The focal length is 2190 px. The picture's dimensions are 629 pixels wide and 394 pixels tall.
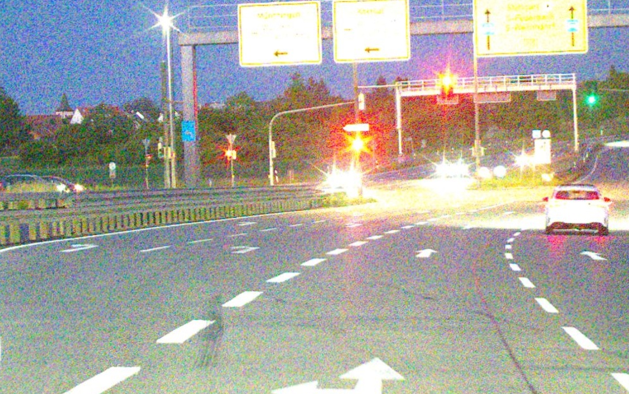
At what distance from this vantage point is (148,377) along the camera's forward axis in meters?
16.9

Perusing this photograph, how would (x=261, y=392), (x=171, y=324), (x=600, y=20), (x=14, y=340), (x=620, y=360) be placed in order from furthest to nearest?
(x=600, y=20)
(x=171, y=324)
(x=14, y=340)
(x=620, y=360)
(x=261, y=392)

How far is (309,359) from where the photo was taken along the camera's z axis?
18.6m

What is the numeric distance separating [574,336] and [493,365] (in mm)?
3483

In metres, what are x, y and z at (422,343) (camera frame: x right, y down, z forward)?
(1.00, 1.33, 20.20)

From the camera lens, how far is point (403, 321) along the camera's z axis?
77.3 feet

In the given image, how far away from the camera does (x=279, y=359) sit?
18.6m

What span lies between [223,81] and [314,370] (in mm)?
62611

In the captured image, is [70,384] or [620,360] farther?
[620,360]

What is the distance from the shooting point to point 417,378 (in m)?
16.8

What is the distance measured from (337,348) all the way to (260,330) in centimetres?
224

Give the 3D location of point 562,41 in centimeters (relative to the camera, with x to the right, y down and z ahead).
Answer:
(888, -552, 7855)

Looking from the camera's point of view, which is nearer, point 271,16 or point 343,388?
point 343,388

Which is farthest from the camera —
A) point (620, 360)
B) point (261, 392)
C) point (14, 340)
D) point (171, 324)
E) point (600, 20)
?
point (600, 20)

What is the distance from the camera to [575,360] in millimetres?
18703

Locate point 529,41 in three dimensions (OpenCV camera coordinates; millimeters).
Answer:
(7711, -5546, 78705)

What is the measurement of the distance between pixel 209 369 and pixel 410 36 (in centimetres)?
6234

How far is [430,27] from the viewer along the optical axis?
79.1 meters

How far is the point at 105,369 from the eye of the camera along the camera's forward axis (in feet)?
57.2

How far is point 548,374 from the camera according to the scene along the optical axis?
17.2m

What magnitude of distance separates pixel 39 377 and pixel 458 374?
3.27 metres

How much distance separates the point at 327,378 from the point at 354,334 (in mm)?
4675

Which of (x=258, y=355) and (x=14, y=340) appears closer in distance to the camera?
(x=258, y=355)
